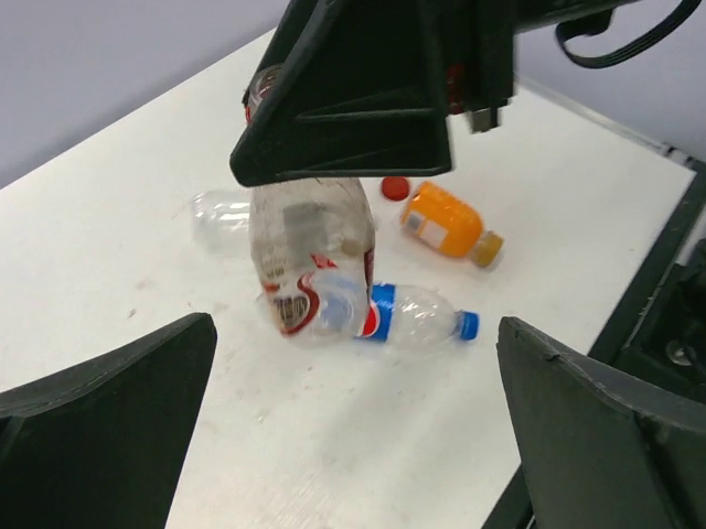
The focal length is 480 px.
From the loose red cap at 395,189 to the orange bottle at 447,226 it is 119 mm.
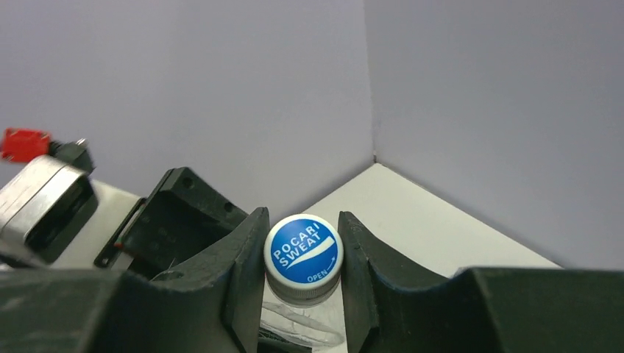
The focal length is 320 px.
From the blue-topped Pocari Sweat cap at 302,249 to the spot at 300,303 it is 20 mm.
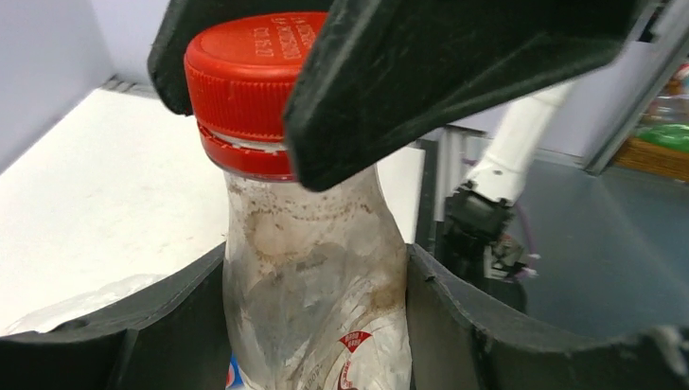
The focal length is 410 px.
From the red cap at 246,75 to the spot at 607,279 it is 723 mm.
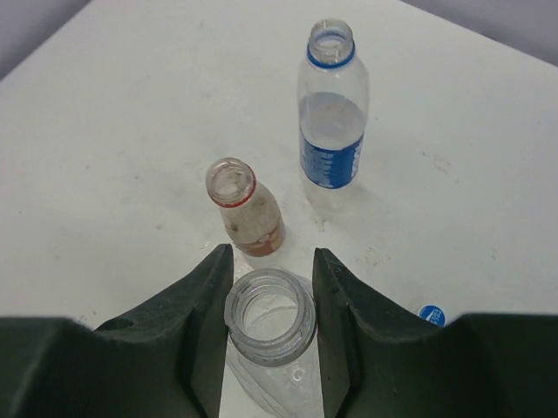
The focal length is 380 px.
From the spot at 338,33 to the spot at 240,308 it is 201 mm.
